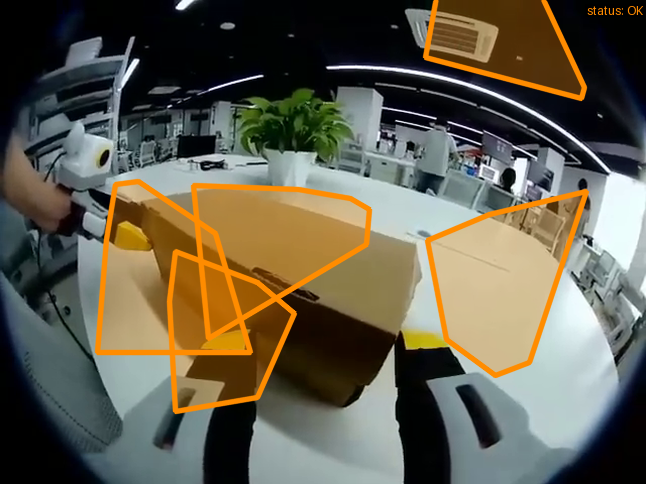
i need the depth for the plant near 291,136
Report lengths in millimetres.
571 mm.
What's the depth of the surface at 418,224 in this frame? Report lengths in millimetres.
535 mm.
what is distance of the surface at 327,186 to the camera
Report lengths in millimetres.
782 mm.
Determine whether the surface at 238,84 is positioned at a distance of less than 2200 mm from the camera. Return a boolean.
False
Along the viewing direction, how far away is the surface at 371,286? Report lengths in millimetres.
114 mm.
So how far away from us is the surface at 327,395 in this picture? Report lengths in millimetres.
138 mm.
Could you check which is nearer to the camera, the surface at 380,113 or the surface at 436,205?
The surface at 436,205.
